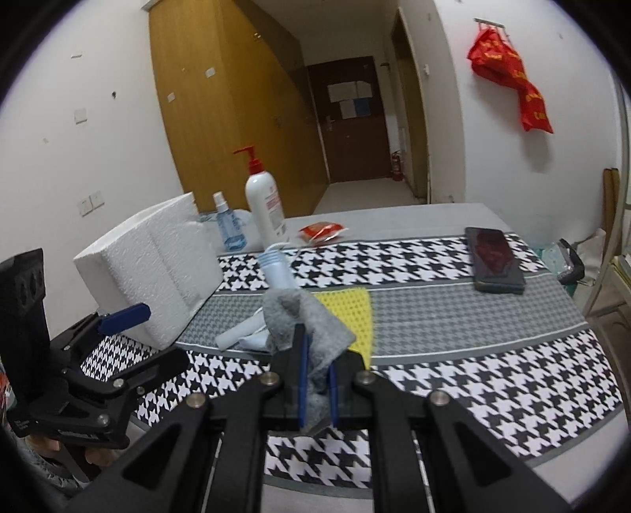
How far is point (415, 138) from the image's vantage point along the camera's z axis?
2.233 m

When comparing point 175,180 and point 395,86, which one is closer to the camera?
point 175,180

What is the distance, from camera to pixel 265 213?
1.331 ft

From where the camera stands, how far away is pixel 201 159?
1386 millimetres

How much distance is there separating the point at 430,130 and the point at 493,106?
762mm

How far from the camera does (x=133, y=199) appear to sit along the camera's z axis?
1.109 metres

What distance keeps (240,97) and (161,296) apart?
153.9cm

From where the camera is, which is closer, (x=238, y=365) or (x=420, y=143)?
(x=238, y=365)

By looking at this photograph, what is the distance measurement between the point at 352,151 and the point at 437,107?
2407 mm

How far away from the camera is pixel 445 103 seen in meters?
1.033

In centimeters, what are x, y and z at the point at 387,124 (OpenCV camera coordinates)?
(108.2, -219.8, 309.3)

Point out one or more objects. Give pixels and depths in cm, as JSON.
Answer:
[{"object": "foam box", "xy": [158, 264], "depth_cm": 26.4}, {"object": "grey sock", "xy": [306, 320], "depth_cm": 10.8}, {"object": "blue spray bottle", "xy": [227, 229], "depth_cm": 47.5}]

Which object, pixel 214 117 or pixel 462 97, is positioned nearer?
pixel 462 97

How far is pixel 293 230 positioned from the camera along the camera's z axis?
1.692ft

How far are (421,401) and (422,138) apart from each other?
111.28 inches

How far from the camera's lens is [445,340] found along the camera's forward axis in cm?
21.1

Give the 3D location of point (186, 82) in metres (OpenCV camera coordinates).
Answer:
(-0.855, -1.228, 1.060)

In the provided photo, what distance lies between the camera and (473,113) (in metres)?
0.839
